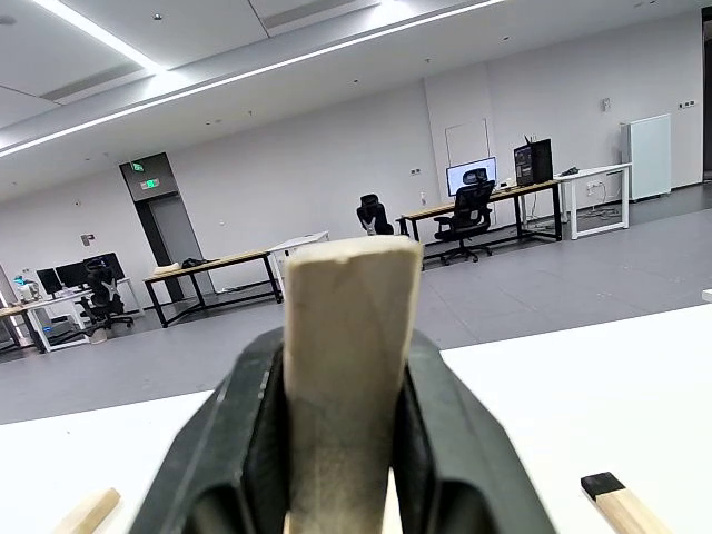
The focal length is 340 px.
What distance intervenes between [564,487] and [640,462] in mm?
61

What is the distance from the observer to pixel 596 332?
0.408 meters

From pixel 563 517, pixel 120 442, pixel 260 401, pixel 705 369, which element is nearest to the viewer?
pixel 260 401

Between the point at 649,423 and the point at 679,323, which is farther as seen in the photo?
the point at 679,323

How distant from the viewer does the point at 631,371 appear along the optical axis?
336 millimetres

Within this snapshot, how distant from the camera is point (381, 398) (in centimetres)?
6.5

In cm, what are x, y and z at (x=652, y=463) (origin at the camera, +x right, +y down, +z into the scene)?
(22.2, 12.3, 24.5)

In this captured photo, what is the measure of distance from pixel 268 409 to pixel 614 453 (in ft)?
1.029

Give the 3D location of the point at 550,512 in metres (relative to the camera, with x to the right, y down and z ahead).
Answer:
(0.138, 0.150, 0.232)

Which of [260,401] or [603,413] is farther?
[603,413]

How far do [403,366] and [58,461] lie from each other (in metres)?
0.571

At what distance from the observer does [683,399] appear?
0.289 m

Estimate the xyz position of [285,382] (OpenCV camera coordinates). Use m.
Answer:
(-0.013, 0.017, 0.066)

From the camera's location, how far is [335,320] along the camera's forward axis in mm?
60

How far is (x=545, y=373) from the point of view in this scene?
363 mm

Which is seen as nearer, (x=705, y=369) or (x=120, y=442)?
(x=705, y=369)

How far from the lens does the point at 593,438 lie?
277mm

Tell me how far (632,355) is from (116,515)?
54.7 cm

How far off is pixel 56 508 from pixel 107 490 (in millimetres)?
63

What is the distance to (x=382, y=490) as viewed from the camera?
0.235 feet

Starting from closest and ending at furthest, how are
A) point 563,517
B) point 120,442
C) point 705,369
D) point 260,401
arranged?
point 260,401
point 563,517
point 705,369
point 120,442

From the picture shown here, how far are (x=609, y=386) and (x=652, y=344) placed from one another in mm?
93

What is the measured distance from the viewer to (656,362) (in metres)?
0.338
